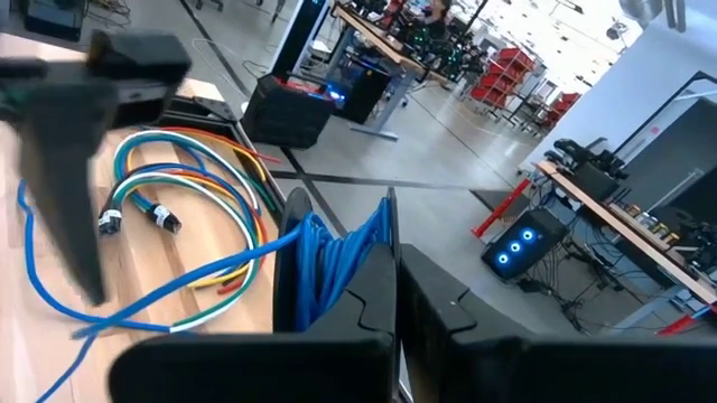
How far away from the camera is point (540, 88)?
206.48 inches

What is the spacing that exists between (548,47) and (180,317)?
5.91 metres

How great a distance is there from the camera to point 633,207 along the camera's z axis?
8.193ft

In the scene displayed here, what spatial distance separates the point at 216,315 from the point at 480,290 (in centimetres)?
213.9

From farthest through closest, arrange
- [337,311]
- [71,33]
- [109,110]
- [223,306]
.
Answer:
[71,33]
[223,306]
[109,110]
[337,311]

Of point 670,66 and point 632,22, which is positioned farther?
point 632,22

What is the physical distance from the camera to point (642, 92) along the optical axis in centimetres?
408.1

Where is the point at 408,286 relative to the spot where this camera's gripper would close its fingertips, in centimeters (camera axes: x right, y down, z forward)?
(0.1, 0.1, -2.8)

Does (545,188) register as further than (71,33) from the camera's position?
Yes

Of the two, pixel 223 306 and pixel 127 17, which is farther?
pixel 127 17

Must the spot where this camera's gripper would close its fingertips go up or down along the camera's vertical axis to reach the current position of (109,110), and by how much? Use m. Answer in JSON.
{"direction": "up", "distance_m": 0.053}

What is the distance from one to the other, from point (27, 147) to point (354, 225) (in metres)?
1.94

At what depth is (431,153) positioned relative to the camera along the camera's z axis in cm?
381.2

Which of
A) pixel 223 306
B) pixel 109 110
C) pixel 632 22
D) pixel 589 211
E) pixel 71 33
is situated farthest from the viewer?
pixel 632 22

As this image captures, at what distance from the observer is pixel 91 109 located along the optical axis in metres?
0.13

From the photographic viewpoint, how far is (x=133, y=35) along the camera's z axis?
151mm

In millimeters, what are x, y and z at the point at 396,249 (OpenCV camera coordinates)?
(10, 14, 96)

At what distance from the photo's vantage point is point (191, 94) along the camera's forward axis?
0.63 metres

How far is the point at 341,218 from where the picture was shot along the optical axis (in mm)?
2042

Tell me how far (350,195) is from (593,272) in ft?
7.81

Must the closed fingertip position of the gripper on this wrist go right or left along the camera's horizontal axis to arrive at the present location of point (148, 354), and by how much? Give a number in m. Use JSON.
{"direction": "left", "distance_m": 0.030}

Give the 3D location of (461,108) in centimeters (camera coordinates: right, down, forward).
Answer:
(168.2, -146.2, 584.8)

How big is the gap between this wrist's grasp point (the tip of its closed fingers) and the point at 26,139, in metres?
0.14

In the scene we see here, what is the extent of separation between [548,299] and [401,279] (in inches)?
118.07

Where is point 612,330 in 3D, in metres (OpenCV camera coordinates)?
(1.790, 0.933, 2.507)

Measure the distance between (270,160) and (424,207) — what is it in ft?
3.98

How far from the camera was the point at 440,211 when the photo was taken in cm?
282.8
